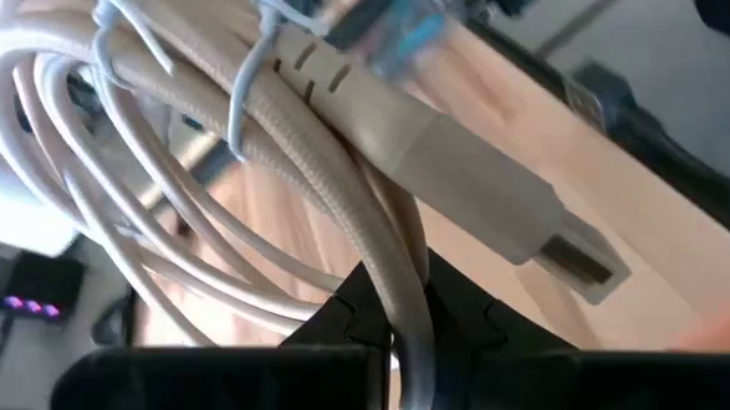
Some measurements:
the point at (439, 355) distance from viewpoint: 7 cm
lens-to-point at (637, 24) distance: 130 cm
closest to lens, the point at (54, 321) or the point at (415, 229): The point at (415, 229)
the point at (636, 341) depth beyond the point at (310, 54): 21 cm
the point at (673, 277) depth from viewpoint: 28 cm
